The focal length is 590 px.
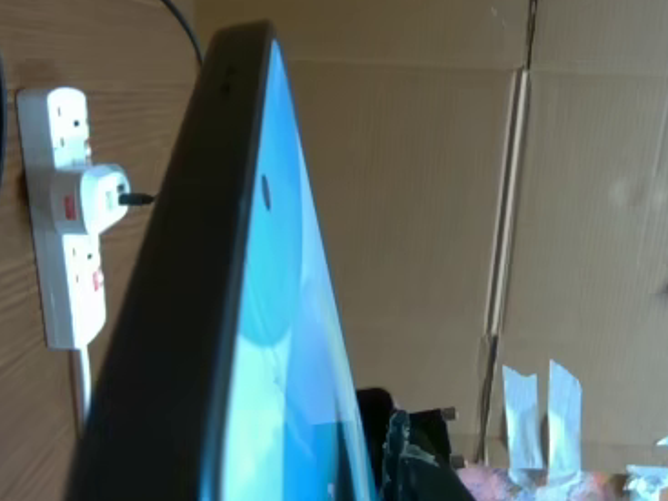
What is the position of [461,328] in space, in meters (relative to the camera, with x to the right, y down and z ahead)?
(0.190, 0.116, 0.877)

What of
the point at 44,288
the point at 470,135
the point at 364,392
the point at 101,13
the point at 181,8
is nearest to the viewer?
the point at 364,392

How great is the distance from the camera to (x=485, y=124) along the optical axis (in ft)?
2.613

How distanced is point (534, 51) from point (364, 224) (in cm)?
32.4

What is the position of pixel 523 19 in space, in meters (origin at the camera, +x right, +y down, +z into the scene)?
(0.247, -0.301, 0.759)

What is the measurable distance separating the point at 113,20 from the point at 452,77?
43.1 cm

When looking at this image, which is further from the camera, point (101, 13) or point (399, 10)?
point (399, 10)

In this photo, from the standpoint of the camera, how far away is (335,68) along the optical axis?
0.803 meters

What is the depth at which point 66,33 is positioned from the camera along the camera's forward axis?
487mm

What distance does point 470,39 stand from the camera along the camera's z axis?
30.44 inches

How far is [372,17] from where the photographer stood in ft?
2.564

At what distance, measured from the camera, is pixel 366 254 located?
0.860m

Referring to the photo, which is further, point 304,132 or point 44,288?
point 304,132

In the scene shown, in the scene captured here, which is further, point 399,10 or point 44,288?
point 399,10

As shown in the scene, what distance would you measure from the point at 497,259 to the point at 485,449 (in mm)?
312

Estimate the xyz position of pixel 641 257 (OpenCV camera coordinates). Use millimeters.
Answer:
(434, 10, 819)

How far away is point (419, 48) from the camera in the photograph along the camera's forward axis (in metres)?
0.783

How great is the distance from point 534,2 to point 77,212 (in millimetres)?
622

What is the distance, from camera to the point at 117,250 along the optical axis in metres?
0.600

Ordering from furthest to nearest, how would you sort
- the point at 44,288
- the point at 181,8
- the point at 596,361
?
the point at 596,361
the point at 181,8
the point at 44,288

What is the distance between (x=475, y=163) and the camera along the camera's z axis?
31.92 inches

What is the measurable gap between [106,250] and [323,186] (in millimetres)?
347
